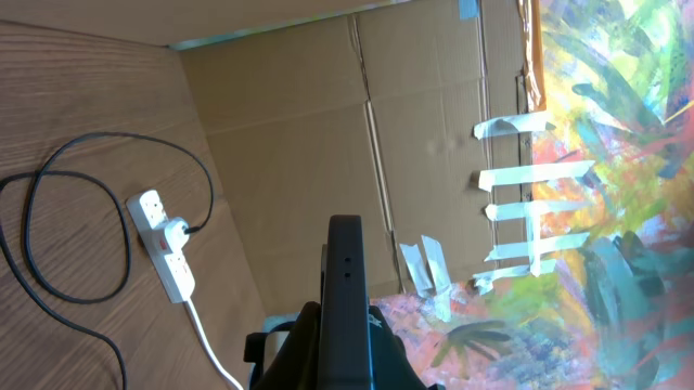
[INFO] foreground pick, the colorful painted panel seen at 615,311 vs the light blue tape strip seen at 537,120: the light blue tape strip
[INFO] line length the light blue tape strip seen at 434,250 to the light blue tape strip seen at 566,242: 403 mm
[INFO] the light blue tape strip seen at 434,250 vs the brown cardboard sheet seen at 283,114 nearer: the brown cardboard sheet
